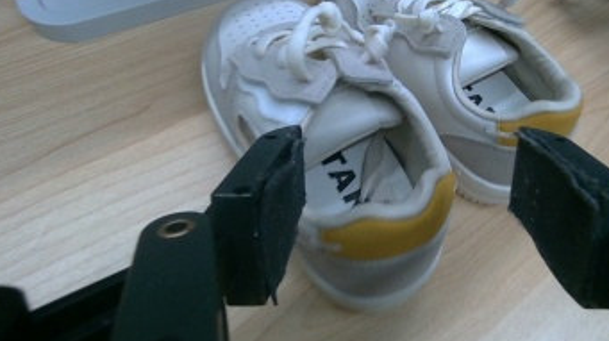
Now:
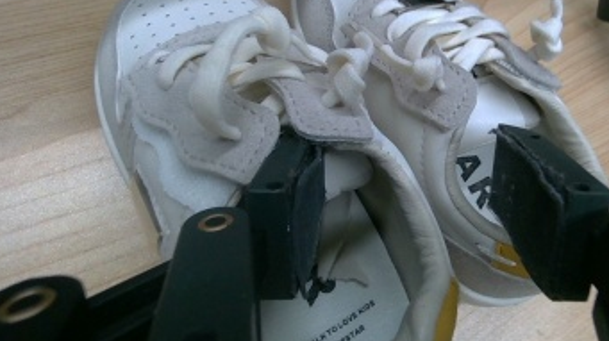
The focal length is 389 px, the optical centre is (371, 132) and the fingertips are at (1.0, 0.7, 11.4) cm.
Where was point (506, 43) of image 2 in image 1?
[480, 1]
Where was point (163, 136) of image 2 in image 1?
[259, 86]
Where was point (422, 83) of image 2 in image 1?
[427, 26]
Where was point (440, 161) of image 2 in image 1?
[448, 77]
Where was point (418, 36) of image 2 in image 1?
[419, 3]
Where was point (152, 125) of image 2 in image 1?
[252, 80]
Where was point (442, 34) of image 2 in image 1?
[435, 1]
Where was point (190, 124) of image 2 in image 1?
[278, 75]
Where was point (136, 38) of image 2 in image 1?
[233, 35]
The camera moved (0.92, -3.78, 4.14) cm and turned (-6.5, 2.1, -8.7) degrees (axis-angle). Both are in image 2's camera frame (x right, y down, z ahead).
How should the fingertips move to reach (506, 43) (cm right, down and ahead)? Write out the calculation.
Same point in image 1: (480, 1)
Lens distortion: small
Without the rotation = (480, 1) rotated by (6.5, -2.1, 8.7) degrees = (492, -30)
Shift in y = -30 - 43 = -73 px
Pixels from centre = -30 - 132 = -162 px
Depth = (focal length * move down - pixels from centre * move ahead) / shift = (389 * (-3.78) - (-162) * 4.14) / (-73) = (-1470.42 - (-670.68)) / (-73) = -799.74 / (-73) = 11.0 cm
Right of the camera = (x - centre x) * depth / focal length = (506 - 371) * 11.0 / 389 = 3.8 cm
Down from the camera = (y - centre y) * depth / focal length = (43 - 132) * 11.0 / 389 = -2.5 cm
Offset = (right, down, depth) - fingertips = (3.8, -2.5, 11.0) - (1.0, 0.7, 11.4) = (2.8, -3.2, -0.4) cm
Between the fingers? no
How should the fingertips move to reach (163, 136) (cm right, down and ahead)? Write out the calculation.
Same point in image 1: (259, 86)
Lens distortion: small
Without the rotation = (259, 86) rotated by (6.5, -2.1, 8.7) degrees = (253, 22)
Shift in y = 22 - 136 = -114 px
Pixels from centre = 22 - 132 = -110 px
Depth = (focal length * move down - pixels from centre * move ahead) / shift = (389 * (-3.78) - (-110) * 4.14) / (-114) = (-1470.42 - (-455.4)) / (-114) = -1015.02 / (-114) = 8.9 cm
Right of the camera = (x - centre x) * depth / focal length = (163 - 371) * 8.9 / 389 = -4.8 cm
Down from the camera = (y - centre y) * depth / focal length = (136 - 132) * 8.9 / 389 = 0.1 cm
Offset = (right, down, depth) - fingertips = (-4.8, 0.1, 8.9) - (1.0, 0.7, 11.4) = (-5.8, -0.6, -2.5) cm
Between the fingers? no
